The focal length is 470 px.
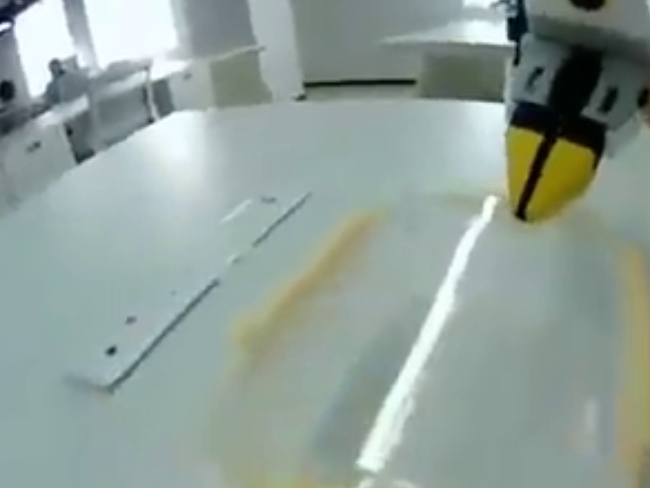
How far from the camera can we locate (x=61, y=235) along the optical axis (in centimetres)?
54.1

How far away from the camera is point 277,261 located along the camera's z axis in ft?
1.224

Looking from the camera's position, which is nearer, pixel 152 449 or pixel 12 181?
pixel 152 449

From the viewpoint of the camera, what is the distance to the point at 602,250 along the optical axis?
12.98 inches

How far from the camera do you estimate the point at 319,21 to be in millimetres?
4863

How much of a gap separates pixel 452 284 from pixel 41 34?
6.226 m

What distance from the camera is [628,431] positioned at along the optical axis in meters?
0.184

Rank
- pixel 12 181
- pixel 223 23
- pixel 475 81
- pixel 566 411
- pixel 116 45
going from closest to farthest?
1. pixel 566 411
2. pixel 12 181
3. pixel 475 81
4. pixel 223 23
5. pixel 116 45

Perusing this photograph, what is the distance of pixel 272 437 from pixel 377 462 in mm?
56

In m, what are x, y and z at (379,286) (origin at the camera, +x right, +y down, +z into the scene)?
(0.038, 0.029, 0.322)

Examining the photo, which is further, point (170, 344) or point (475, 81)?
point (475, 81)

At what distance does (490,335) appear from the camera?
26.3 centimetres

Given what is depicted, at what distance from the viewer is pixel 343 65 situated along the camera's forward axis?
503.6 cm

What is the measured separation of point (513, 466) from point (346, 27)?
17.296 feet

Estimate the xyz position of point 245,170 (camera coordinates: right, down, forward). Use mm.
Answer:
(-100, -97, 594)

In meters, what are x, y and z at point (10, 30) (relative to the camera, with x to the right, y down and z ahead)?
(-3.585, -2.752, 4.151)

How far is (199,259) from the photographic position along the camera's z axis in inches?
15.75

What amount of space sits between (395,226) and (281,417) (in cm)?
21.4

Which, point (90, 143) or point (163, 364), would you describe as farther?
point (90, 143)

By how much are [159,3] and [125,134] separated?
3.163 meters

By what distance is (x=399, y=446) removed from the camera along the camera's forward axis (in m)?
0.203

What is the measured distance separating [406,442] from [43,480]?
0.682 ft

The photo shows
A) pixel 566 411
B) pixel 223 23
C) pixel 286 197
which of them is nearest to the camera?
pixel 566 411
